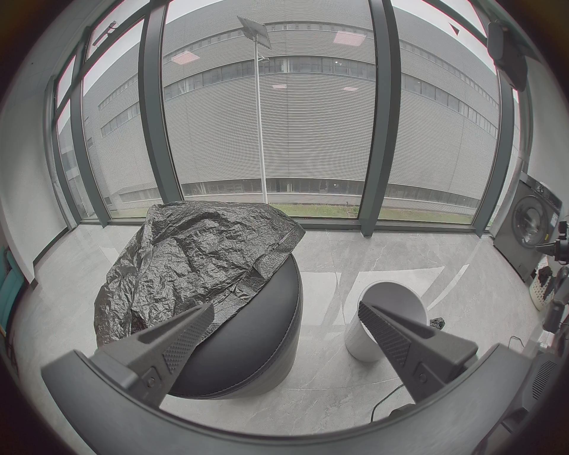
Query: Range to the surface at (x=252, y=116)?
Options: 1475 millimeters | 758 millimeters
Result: 758 millimeters
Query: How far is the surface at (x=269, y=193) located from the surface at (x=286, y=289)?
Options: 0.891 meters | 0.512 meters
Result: 0.891 meters
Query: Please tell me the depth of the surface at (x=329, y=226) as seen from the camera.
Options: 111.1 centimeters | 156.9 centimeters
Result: 111.1 centimeters
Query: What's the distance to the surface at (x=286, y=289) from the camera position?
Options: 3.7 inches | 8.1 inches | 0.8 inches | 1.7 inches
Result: 8.1 inches
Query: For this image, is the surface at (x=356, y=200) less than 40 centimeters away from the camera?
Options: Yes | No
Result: No
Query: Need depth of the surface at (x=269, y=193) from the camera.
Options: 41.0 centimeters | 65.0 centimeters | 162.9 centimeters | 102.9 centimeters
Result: 102.9 centimeters
